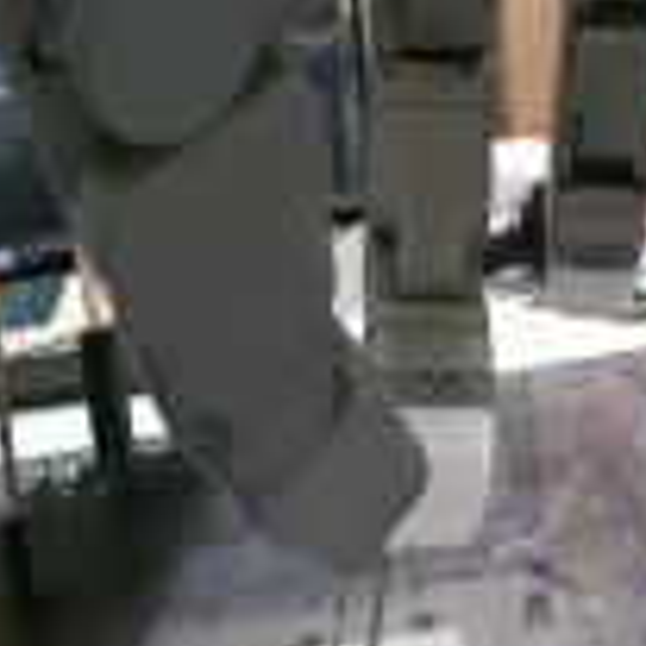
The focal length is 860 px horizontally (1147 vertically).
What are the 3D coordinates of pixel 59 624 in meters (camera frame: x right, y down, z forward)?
(-0.060, 0.053, 0.207)

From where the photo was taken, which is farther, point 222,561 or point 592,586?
point 222,561

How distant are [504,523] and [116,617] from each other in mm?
98

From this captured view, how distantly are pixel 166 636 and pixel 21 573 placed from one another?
0.043 meters

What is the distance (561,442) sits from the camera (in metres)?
0.272

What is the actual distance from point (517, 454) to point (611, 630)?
105mm

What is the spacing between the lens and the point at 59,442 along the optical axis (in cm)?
71.3

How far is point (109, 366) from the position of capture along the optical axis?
0.291 meters

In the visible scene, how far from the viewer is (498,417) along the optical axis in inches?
12.15

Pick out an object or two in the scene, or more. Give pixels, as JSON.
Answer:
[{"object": "paper clip", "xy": [379, 624]}]

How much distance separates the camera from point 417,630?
18.2cm

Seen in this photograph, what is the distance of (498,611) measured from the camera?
182 mm

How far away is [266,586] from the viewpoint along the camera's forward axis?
0.217 meters

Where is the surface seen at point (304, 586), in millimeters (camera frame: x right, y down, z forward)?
(-4, 49, 213)

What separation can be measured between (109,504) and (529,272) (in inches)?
29.45

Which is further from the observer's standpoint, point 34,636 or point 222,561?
point 222,561

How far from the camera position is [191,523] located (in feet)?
0.833

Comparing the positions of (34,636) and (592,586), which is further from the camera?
(34,636)
